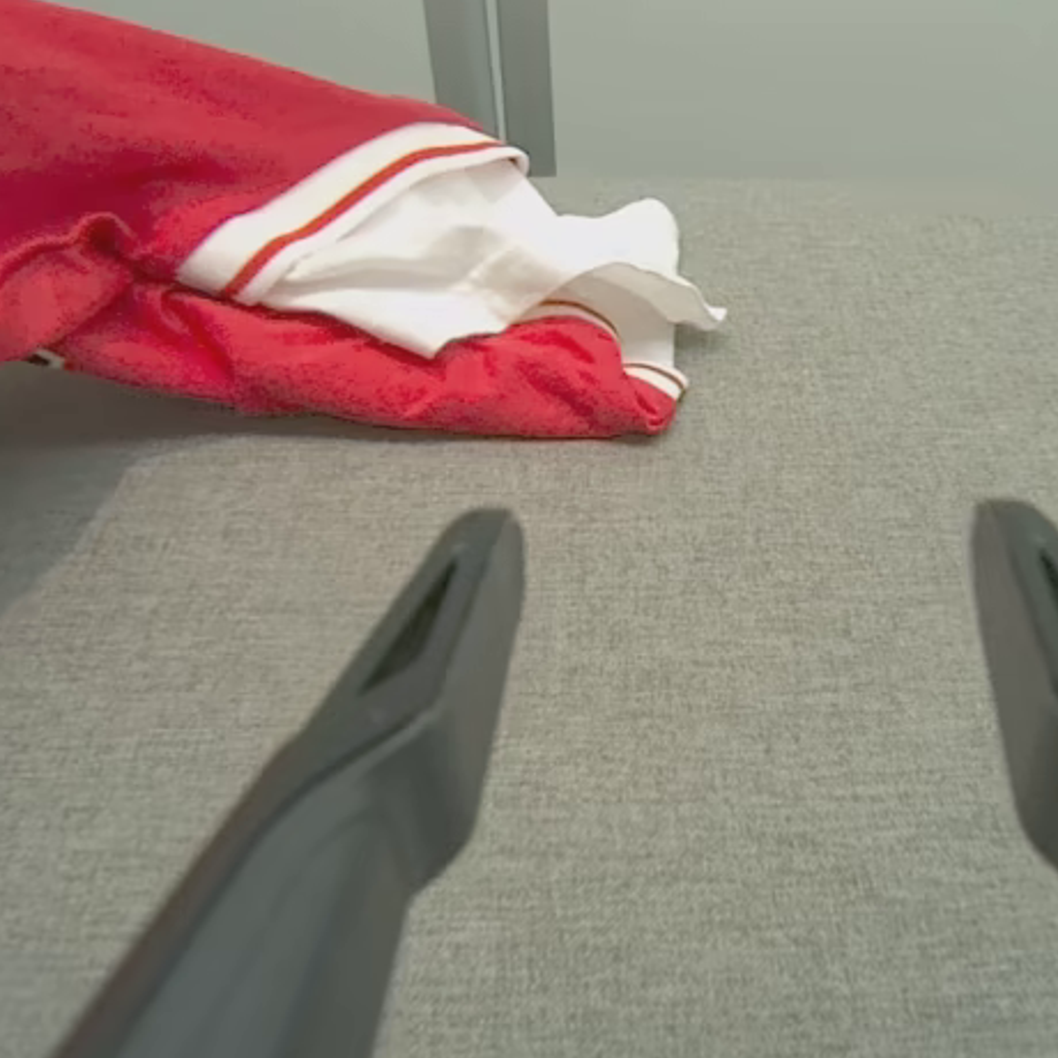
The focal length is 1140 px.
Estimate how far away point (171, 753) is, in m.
0.210
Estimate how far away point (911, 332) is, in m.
0.347
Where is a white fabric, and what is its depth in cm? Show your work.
Location: (412, 242)
Edges: (283, 194), (720, 323)
Apparent span = sqrt((720 - 283)^2 + (323 - 194)^2) = 456 px
Real span: about 11.8 cm
Distance = focal length * real span / apparent span = 1140 * 11.8 / 456 = 29.5 cm
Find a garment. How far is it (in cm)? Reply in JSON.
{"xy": [198, 226], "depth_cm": 27.3}
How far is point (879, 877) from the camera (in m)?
0.200
